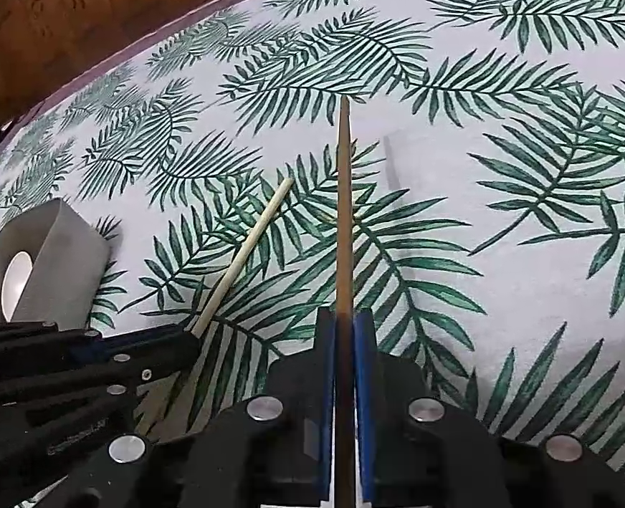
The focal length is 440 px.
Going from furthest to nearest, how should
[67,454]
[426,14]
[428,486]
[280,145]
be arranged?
[426,14]
[280,145]
[67,454]
[428,486]

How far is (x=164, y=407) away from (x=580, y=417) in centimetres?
18.5

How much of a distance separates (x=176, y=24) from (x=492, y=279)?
125.3cm

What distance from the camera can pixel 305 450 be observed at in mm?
75

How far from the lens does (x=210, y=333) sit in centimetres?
22.1

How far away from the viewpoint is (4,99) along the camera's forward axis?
1.617 meters

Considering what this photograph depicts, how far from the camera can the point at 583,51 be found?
217 mm

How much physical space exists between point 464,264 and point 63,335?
0.184 m

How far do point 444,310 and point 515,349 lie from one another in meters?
0.034

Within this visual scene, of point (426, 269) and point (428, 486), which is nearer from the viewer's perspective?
point (428, 486)

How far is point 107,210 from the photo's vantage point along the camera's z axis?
1.158ft

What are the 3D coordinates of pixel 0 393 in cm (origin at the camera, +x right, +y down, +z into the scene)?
(-10.8, 5.0, 11.9)

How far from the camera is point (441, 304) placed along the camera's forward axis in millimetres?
174

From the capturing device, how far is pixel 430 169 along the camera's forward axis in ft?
0.715

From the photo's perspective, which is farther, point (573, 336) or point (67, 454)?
point (573, 336)

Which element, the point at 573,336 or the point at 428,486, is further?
the point at 573,336

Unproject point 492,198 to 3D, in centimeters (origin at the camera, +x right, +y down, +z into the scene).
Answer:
(8.2, -2.5, 19.0)

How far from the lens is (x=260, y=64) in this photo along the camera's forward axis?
38.9 centimetres

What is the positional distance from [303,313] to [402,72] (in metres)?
0.182

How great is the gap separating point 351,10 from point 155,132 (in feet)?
0.741

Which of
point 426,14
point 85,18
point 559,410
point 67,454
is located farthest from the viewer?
point 85,18

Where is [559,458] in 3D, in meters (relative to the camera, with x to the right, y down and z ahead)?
(0.043, 0.038, 0.063)

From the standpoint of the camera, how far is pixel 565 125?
0.634 feet
